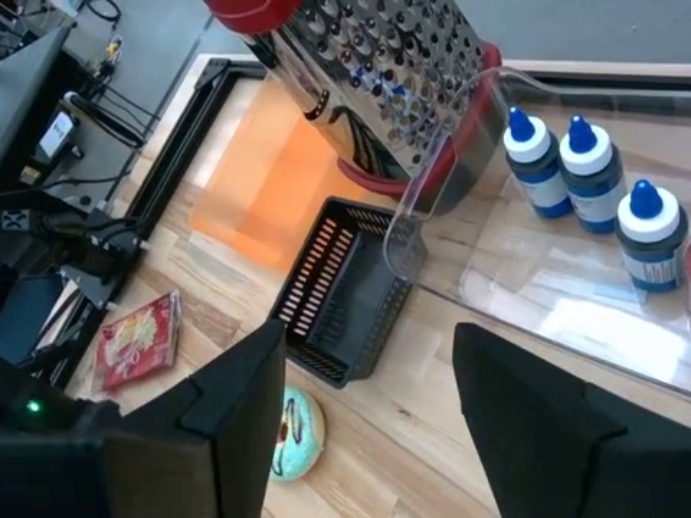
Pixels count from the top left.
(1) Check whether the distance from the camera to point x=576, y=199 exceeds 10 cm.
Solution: yes
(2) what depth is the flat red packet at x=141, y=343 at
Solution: 61.7 cm
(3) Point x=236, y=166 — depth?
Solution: 59.1 cm
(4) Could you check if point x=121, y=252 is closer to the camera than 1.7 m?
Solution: yes
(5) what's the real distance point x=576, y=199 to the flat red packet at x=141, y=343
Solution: 54.5 cm
